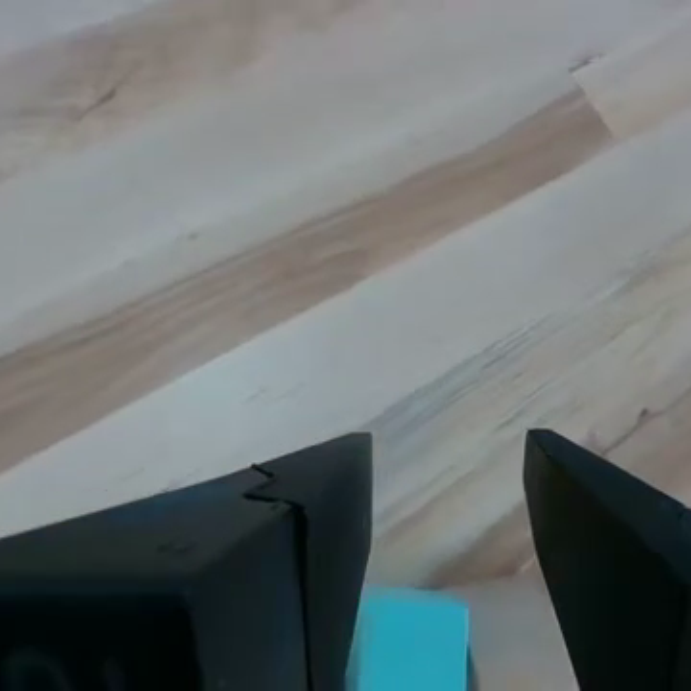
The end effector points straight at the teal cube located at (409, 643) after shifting 5 millimeters to the left and 81 millimeters down.
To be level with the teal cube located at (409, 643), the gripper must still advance 39 millimeters.
